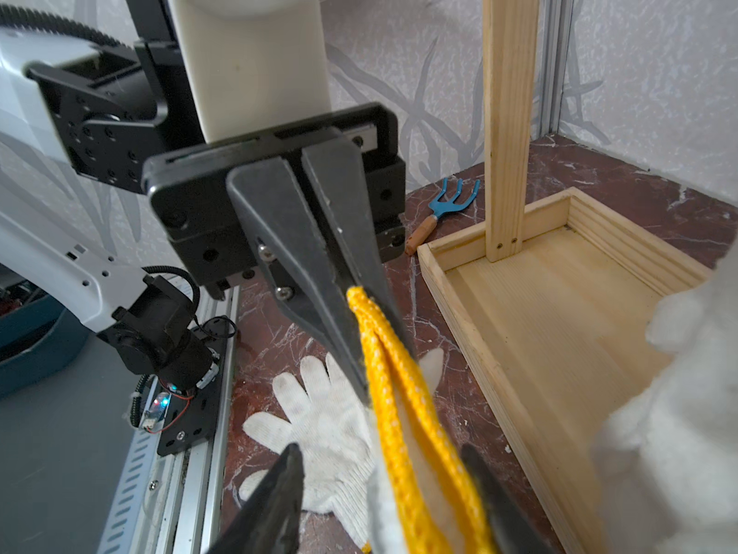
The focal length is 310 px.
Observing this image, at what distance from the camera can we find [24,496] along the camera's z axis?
39.7cm

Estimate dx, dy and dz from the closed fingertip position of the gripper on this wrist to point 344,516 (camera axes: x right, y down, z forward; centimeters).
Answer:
(-2.5, 14.8, 18.2)

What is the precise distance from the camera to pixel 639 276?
0.35 m

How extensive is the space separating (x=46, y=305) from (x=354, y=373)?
0.80 metres

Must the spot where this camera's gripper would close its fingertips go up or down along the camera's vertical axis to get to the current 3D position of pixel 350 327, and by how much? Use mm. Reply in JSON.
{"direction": "up", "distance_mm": 38}

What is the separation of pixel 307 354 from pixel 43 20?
35.7 centimetres

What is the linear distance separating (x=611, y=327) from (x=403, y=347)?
13.78 inches

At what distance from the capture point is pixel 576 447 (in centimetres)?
26.4

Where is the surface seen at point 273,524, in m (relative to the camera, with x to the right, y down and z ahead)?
(-0.021, 0.051, 0.070)

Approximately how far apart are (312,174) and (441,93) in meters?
0.62

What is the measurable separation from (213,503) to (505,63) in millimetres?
503

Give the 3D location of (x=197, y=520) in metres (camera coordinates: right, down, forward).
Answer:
(-0.174, 0.232, 0.320)

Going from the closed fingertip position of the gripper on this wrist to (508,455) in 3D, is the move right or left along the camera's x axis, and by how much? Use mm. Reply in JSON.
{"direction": "right", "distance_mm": 125}

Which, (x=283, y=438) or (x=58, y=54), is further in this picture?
(x=283, y=438)

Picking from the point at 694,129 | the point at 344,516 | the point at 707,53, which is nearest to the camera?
the point at 344,516

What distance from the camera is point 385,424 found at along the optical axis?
2.82 inches

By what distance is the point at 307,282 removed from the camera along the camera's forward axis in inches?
3.69

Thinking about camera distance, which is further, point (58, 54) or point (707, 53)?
point (707, 53)

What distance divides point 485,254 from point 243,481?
392 millimetres

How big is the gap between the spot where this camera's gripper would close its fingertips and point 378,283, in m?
0.05

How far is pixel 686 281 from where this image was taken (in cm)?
30.2

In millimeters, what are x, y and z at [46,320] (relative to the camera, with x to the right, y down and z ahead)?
(-619, 78, 614)

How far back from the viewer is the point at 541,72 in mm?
629

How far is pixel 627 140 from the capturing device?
542mm

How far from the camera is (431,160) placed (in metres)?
0.69

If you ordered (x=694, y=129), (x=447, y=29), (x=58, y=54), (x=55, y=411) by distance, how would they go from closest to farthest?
(x=58, y=54) < (x=694, y=129) < (x=55, y=411) < (x=447, y=29)

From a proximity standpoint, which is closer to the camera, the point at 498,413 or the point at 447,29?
the point at 498,413
